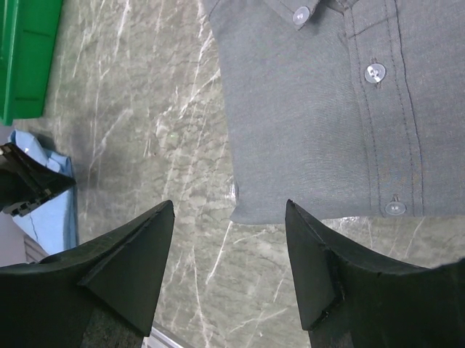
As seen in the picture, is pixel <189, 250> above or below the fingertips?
below
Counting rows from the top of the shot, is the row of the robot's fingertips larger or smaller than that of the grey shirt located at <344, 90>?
larger
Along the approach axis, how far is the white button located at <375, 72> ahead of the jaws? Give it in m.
roughly 0.079 metres
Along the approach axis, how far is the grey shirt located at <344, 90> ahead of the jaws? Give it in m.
roughly 0.083 metres
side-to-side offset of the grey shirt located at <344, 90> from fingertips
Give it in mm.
right 76 millimetres
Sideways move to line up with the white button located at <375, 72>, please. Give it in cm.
right 9.0 centimetres
